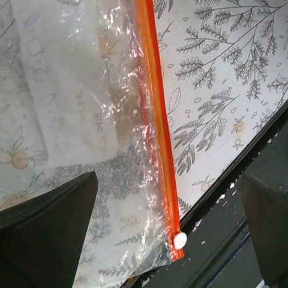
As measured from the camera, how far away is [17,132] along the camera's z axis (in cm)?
19.5

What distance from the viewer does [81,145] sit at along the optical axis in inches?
8.11

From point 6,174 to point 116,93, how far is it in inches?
3.96

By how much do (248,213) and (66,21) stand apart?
17.1cm

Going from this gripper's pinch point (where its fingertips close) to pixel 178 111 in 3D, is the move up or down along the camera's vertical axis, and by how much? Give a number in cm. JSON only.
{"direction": "up", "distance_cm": 4.8}

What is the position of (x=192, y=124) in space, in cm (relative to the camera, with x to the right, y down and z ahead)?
(4.2, -1.7, 22.2)

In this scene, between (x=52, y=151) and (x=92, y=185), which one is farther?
(x=52, y=151)

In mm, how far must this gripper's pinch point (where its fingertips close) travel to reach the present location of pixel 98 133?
81

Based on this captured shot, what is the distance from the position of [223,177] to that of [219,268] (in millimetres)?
101

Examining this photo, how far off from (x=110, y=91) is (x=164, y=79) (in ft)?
0.14

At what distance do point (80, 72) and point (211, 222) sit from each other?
0.18m

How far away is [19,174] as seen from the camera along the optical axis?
202mm

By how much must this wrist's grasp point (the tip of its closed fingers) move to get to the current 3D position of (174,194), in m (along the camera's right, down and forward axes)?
(0.012, 0.022, 0.067)

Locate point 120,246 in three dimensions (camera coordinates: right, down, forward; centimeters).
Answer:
(-2.1, 9.3, 23.4)

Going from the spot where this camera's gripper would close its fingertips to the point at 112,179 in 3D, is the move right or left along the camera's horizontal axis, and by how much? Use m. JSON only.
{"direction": "left", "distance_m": 0.040}

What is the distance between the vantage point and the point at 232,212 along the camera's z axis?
25.0cm

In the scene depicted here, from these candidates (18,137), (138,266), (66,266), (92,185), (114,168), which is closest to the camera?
(66,266)

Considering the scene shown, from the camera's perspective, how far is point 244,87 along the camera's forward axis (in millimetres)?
224

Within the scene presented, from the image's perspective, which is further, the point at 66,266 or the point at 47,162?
the point at 47,162

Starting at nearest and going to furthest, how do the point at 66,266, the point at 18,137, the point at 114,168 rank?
the point at 66,266
the point at 18,137
the point at 114,168

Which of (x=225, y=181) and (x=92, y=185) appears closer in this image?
(x=92, y=185)

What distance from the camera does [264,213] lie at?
0.351ft

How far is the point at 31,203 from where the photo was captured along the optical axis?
4.02 inches

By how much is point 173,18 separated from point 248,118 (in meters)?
0.11

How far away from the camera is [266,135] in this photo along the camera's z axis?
243 millimetres

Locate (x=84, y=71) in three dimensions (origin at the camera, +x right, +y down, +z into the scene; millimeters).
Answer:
(-43, -53, 194)

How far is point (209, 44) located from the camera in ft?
0.69
